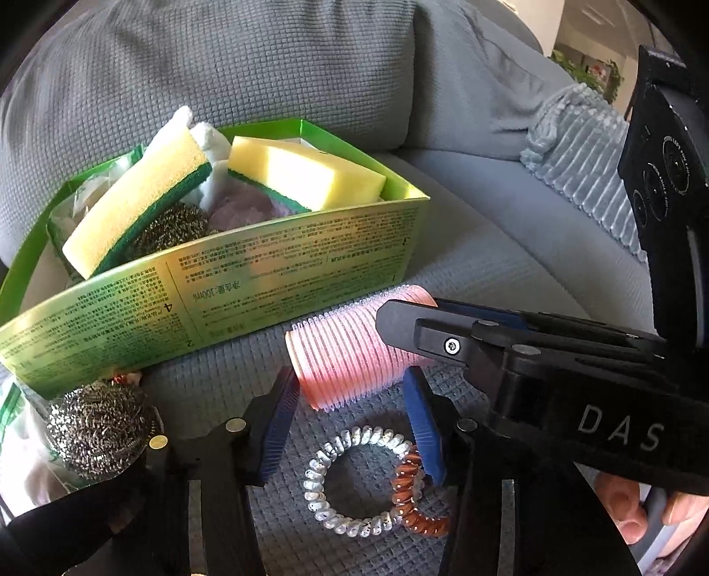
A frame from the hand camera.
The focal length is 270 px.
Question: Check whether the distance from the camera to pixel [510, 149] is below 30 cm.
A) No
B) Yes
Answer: A

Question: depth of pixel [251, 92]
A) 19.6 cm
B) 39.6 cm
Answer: A

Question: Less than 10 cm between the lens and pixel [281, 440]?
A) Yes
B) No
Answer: A

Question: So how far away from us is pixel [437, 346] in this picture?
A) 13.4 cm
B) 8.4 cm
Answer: B

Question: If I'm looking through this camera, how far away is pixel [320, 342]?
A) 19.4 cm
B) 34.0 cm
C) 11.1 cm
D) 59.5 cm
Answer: C

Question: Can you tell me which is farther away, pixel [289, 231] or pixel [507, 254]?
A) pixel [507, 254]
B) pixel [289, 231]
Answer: A

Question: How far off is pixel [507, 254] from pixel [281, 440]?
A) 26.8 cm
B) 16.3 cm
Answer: A

